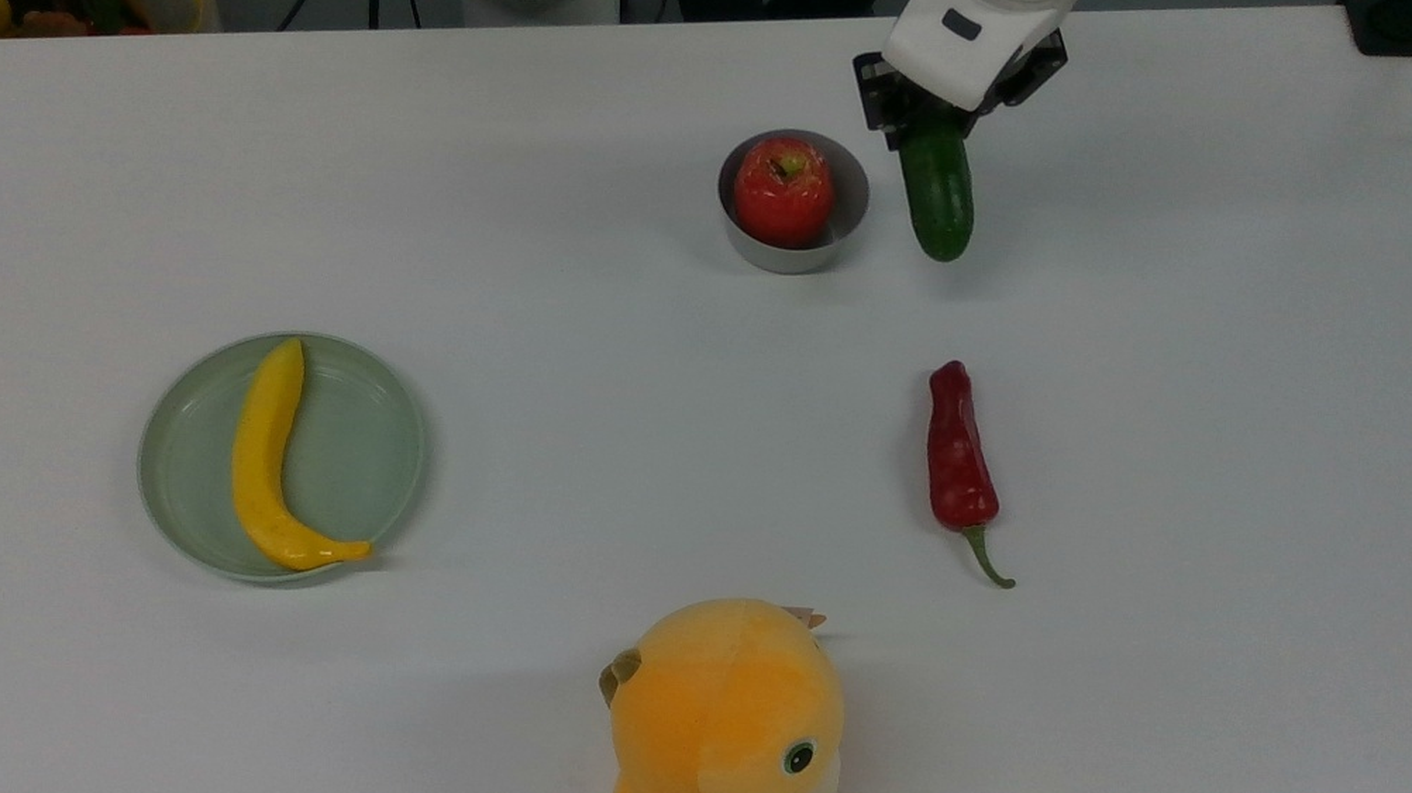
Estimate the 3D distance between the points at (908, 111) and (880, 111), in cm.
2.2
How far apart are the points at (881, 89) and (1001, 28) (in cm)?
13.1
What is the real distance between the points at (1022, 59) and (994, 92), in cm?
7.1
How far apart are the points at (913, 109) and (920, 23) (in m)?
0.148
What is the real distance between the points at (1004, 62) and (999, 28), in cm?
1.8
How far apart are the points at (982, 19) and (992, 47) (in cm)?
1.7
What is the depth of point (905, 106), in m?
0.849
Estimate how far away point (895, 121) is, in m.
0.863
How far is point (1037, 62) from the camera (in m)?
0.824
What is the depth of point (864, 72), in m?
0.811
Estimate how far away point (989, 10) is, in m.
0.689
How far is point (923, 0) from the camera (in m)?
0.695
